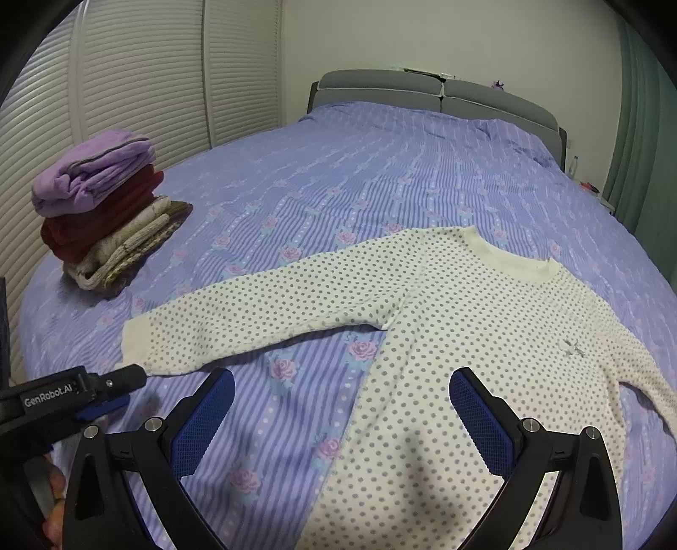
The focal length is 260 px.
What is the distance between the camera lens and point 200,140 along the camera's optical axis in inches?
48.70

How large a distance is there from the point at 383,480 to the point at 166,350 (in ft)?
0.661

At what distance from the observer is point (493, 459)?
6.3 centimetres

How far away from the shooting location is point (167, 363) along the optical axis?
0.183 m

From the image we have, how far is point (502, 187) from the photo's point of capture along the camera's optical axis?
442mm

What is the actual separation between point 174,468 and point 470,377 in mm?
110

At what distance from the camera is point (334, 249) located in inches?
10.72

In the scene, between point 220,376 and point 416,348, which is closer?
point 220,376

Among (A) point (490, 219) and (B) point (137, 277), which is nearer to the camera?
(B) point (137, 277)

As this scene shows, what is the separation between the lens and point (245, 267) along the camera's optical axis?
0.849ft

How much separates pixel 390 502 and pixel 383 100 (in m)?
1.839

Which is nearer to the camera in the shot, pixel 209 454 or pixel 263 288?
pixel 209 454

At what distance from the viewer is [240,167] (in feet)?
1.698

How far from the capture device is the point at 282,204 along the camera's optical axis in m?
0.346

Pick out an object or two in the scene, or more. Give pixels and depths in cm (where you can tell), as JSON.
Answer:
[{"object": "cream long-sleeved sweater", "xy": [465, 304], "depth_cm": 21.2}, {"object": "green curtain", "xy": [643, 127]}, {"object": "grey headboard", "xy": [422, 93], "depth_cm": 126.5}, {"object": "purple flowered bedspread", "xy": [381, 169], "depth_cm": 46.6}]

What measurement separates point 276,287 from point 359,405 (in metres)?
0.128

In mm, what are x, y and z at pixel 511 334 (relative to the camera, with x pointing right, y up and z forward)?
(147, -37, 189)

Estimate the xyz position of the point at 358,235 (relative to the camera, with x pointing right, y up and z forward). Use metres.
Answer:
(0.019, 0.063, 0.290)
